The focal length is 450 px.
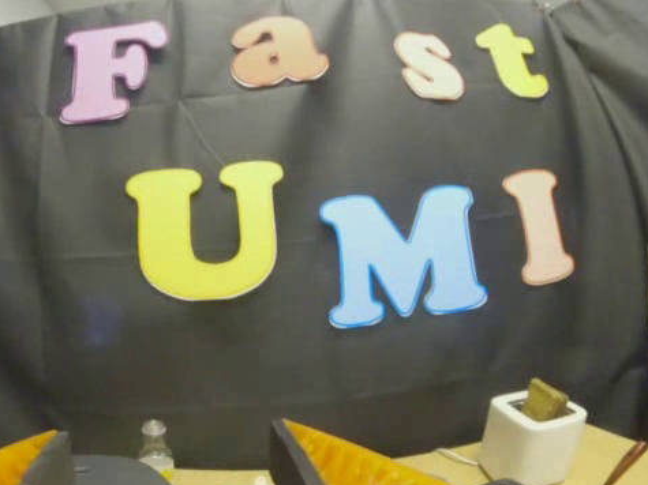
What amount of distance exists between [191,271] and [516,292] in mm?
774

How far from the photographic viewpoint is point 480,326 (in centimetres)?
97.4

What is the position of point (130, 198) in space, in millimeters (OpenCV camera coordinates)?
(-440, -115, 919)

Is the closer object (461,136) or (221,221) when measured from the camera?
(221,221)

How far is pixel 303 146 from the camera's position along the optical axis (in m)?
1.015

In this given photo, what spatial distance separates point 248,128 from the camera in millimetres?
1007

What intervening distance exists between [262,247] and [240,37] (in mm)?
668

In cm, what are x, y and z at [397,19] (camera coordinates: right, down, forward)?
(27.9, -73.8, 116.3)

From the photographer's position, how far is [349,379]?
924 mm

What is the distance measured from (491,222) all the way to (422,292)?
264 mm

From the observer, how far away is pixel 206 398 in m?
0.874

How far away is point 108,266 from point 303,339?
474 millimetres

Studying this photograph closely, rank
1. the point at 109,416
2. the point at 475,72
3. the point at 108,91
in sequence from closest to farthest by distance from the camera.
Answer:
the point at 109,416, the point at 108,91, the point at 475,72

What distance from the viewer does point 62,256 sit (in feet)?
2.849

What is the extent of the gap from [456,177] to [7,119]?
3.991 ft

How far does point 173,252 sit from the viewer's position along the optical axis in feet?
2.974

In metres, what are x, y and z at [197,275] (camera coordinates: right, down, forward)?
(-0.270, 0.084, 0.906)

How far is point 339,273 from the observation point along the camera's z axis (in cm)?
96.4

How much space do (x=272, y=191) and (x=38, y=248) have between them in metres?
0.578

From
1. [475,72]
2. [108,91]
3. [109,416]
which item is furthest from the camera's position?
[475,72]

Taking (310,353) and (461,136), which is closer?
(310,353)

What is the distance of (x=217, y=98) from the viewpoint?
3.331 feet
